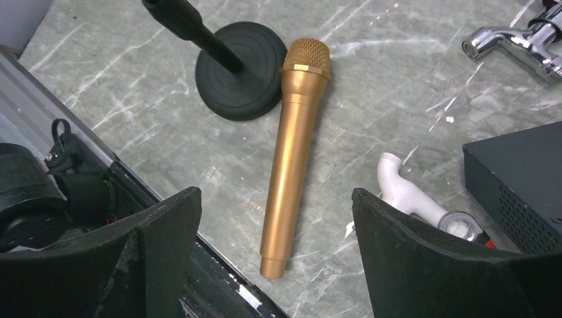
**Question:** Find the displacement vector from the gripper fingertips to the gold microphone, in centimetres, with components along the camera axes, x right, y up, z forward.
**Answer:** (2.3, 9.9, 11.5)

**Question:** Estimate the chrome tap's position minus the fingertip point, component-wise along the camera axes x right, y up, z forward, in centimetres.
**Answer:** (21.2, 11.7, 9.6)

